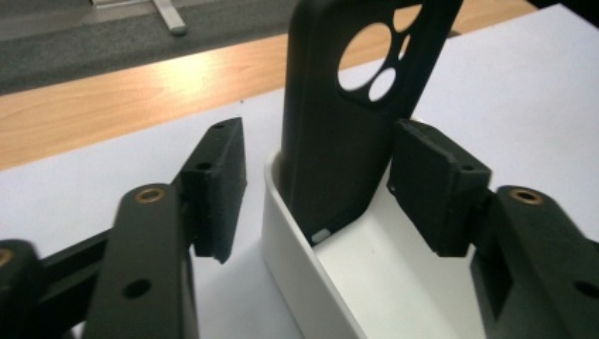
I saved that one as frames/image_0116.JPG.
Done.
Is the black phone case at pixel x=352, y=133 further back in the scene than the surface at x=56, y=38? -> Nope.
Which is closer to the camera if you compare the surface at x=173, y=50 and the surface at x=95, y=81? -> surface at x=95, y=81
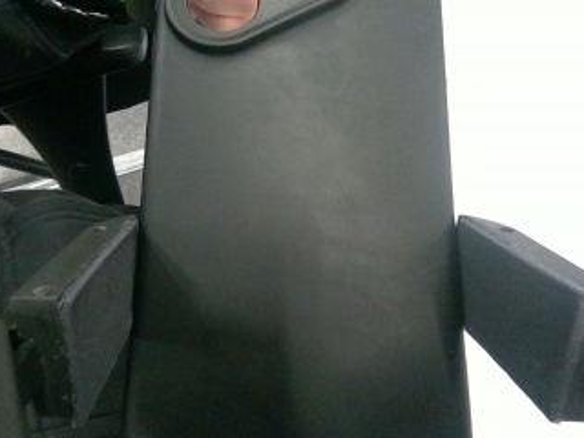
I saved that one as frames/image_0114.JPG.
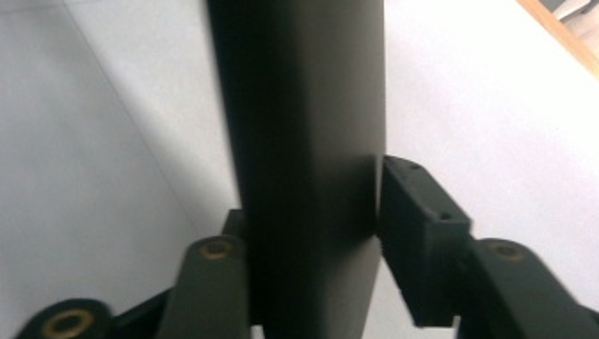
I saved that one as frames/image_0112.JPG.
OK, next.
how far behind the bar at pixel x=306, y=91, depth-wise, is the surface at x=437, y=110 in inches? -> 8.2
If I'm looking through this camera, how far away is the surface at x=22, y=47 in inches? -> 7.3
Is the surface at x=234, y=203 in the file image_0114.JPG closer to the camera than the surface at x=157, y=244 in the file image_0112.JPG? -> Yep.
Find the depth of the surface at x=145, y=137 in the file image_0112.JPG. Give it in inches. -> 7.2
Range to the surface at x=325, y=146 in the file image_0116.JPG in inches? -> 5.7
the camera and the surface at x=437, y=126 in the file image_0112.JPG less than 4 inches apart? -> Nope.
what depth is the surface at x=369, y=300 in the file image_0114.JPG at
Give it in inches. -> 3.3
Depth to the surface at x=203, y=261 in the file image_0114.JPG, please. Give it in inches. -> 3.1
